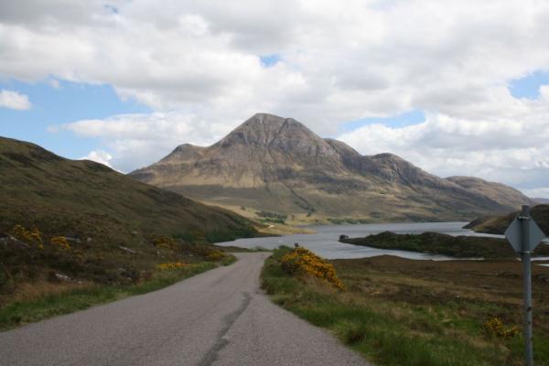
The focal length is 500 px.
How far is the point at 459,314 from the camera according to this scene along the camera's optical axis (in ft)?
85.4

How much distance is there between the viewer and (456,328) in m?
19.8

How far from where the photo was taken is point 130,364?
1019 cm

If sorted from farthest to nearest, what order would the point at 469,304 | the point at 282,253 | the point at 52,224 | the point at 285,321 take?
1. the point at 282,253
2. the point at 52,224
3. the point at 469,304
4. the point at 285,321

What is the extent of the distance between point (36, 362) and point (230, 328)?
5905 millimetres

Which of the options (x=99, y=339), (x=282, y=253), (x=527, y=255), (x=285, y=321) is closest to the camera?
(x=527, y=255)

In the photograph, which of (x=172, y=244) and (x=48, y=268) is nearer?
(x=48, y=268)

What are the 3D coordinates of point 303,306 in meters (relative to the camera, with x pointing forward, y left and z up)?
(19.88, -1.14, -4.92)

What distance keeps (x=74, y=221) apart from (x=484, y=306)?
40.7m

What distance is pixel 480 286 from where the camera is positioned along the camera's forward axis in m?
49.4

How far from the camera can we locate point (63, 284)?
2462 centimetres

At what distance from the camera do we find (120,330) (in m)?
14.1

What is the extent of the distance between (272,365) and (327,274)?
90.1ft

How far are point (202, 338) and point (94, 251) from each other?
3136 centimetres

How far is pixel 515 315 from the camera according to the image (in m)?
26.4

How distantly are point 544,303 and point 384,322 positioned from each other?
24133 millimetres

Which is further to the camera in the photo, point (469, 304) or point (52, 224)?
point (52, 224)

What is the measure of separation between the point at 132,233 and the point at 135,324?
1949 inches

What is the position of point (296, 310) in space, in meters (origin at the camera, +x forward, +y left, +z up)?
(19.70, -0.85, -5.03)

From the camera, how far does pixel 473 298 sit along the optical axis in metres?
35.7

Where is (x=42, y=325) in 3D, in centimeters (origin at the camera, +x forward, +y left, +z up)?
(1493, 692, -424)

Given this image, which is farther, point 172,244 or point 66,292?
point 172,244

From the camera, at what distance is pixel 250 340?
42.7ft
